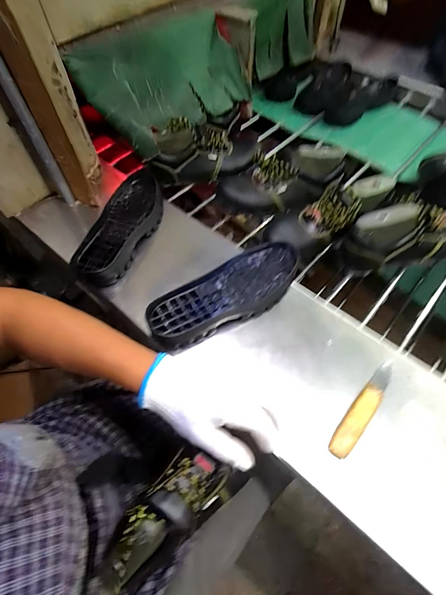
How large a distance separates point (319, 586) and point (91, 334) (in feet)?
3.19

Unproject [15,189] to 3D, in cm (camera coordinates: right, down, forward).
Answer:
(-40.1, -20.9, 59.5)

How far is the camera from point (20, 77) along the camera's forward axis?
17.86 inches

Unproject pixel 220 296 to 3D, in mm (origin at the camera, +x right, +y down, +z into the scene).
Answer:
(-4, -1, 514)

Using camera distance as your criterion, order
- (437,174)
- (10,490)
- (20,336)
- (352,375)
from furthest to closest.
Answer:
(437,174) → (352,375) → (20,336) → (10,490)

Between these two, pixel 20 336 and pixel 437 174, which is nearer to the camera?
pixel 20 336

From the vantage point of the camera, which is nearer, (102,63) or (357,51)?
(102,63)

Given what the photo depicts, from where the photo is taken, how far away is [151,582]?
396 millimetres

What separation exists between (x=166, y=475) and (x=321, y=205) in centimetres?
49.4

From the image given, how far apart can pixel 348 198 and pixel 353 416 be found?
14.32 inches

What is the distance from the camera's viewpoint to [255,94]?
80.6 centimetres

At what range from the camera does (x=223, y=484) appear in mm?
374

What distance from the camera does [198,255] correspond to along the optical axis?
0.75 meters

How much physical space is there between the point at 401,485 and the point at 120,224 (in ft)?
1.97

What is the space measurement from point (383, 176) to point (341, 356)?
0.34 m

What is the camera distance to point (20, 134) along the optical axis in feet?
1.79

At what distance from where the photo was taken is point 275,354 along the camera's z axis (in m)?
0.48

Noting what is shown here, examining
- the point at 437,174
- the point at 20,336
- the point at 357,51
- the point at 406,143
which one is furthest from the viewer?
the point at 357,51

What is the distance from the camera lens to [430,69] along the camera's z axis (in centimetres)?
113.7

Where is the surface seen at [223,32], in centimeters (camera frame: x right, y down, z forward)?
(0.1, -56.7, 66.1)

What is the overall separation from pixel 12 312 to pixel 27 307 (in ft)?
0.06

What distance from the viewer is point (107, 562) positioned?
361 millimetres

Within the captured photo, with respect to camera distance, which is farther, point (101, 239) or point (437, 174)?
point (437, 174)
